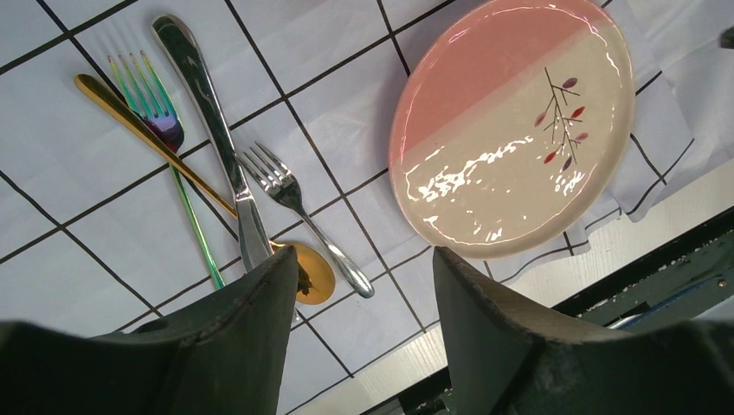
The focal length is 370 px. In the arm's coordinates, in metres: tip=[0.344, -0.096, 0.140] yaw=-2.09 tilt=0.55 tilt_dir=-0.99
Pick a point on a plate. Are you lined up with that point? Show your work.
Plate: pixel (516, 111)
Going straight down, the gripper lands at: (317, 167)
Gap right in the picture ≈ 0.154 m
Gap up in the picture ≈ 0.033 m
Picture right, in the arm's axes = (cos(yaw), sin(yaw)) = (cos(-2.09), sin(-2.09)) = (-0.496, -0.868)
Picture up, in the arm's axes = (-sin(yaw), cos(yaw)) = (0.868, -0.496)
Move = gap right × picture right + gap up × picture up = 0.154 × (-0.496, -0.868) + 0.033 × (0.868, -0.496) = (-0.048, -0.150) m
Target = tip + move = (0.344, -0.096) + (-0.048, -0.150) = (0.296, -0.246) m
Length of the move = √((-0.048)² + (-0.150)²) = 0.157 m
Lined up (within 0.02 m)? 0.157 ≥ 0.02, so no
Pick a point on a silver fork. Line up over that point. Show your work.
Silver fork: pixel (268, 170)
Going straight down, the gripper lands at: (317, 167)
Gap right in the picture ≈ -0.034 m
Gap up in the picture ≈ 0.001 m
Picture right, in the arm's axes = (cos(yaw), sin(yaw)) = (cos(-2.09), sin(-2.09)) = (-0.496, -0.868)
Picture up, in the arm's axes = (-sin(yaw), cos(yaw)) = (0.868, -0.496)
Move = gap right × picture right + gap up × picture up = -0.034 × (-0.496, -0.868) + 0.001 × (0.868, -0.496) = (0.018, 0.029) m
Target = tip + move = (0.344, -0.096) + (0.018, 0.029) = (0.362, -0.067) m
Length of the move = √(0.018² + 0.029²) = 0.034 m
Lined up before the move (within 0.02 m)? 0.034 ≥ 0.02, so no
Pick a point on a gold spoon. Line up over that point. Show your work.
Gold spoon: pixel (317, 283)
Going straight down, the gripper lands at: (317, 167)
Gap right in the picture ≈ -0.008 m
Gap up in the picture ≈ -0.087 m
Picture right, in the arm's axes = (cos(yaw), sin(yaw)) = (cos(-2.09), sin(-2.09)) = (-0.496, -0.868)
Picture up, in the arm's axes = (-sin(yaw), cos(yaw)) = (0.868, -0.496)
Move = gap right × picture right + gap up × picture up = -0.008 × (-0.496, -0.868) + (-0.087) × (0.868, -0.496) = (-0.072, 0.050) m
Target = tip + move = (0.344, -0.096) + (-0.072, 0.050) = (0.272, -0.046) m
Length of the move = √((-0.072)² + 0.050²) = 0.088 m
Lined up before the move (within 0.02 m)? 0.088 ≥ 0.02, so no
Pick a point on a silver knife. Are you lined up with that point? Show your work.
Silver knife: pixel (174, 36)
Going straight down, the gripper lands at: (317, 167)
Gap right in the picture ≈ -0.077 m
Gap up in the picture ≈ 0.085 m
Picture right, in the arm's axes = (cos(yaw), sin(yaw)) = (cos(-2.09), sin(-2.09)) = (-0.496, -0.868)
Picture up, in the arm's axes = (-sin(yaw), cos(yaw)) = (0.868, -0.496)
Move = gap right × picture right + gap up × picture up = -0.077 × (-0.496, -0.868) + 0.085 × (0.868, -0.496) = (0.112, 0.025) m
Target = tip + move = (0.344, -0.096) + (0.112, 0.025) = (0.456, -0.071) m
Length of the move = √(0.112² + 0.025²) = 0.115 m
Lined up (within 0.02 m)? 0.115 ≥ 0.02, so no
